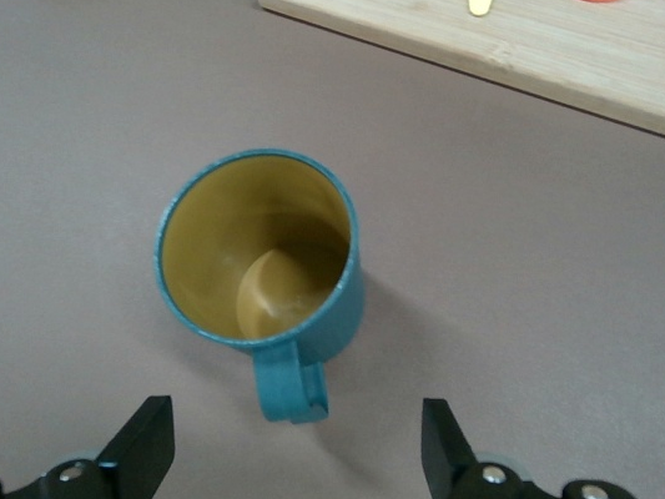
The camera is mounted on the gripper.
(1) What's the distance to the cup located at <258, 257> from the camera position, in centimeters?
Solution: About 28.3 cm.
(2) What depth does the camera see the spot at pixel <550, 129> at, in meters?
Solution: It's roughly 0.300 m from the lens.
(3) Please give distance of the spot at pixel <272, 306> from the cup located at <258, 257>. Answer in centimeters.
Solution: Roughly 2.9 cm.
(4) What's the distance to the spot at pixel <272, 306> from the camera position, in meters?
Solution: It's 0.279 m away.
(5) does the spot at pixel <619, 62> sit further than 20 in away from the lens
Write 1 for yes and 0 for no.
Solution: 0
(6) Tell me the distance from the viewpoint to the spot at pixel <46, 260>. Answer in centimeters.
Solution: Estimated at 31.1 cm.
